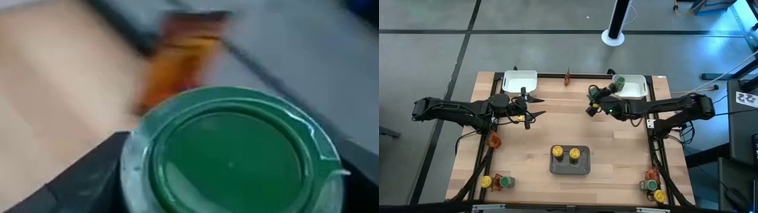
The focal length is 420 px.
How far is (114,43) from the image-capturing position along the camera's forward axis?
0.455m

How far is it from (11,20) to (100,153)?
0.391 meters

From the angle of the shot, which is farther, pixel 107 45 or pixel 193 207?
pixel 107 45

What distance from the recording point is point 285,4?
99.38 inches

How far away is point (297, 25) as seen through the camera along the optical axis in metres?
2.389

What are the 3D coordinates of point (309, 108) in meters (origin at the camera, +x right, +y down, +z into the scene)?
(0.528, 0.009, 1.893)

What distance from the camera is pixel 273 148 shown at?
85 mm

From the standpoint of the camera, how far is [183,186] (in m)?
0.080

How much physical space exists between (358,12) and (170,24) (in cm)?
273.1

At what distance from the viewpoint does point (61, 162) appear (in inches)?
13.38

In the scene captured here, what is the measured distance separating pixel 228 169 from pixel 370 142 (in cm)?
196.1

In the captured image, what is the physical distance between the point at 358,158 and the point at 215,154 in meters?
0.030

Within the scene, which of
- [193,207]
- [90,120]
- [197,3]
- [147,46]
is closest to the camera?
[193,207]

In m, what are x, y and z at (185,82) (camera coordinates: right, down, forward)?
(-0.003, -0.021, 0.376)

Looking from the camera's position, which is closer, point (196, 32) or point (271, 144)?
point (271, 144)

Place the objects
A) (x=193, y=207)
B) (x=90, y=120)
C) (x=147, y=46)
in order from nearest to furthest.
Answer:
(x=193, y=207), (x=90, y=120), (x=147, y=46)

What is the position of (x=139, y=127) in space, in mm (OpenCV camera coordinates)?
(-11, 4, 89)

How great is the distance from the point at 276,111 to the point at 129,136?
0.031 meters

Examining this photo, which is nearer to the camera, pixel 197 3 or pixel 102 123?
pixel 102 123

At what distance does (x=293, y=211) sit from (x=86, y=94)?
0.339 meters

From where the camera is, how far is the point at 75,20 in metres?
0.458

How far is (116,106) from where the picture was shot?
397 mm

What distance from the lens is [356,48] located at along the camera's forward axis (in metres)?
2.405
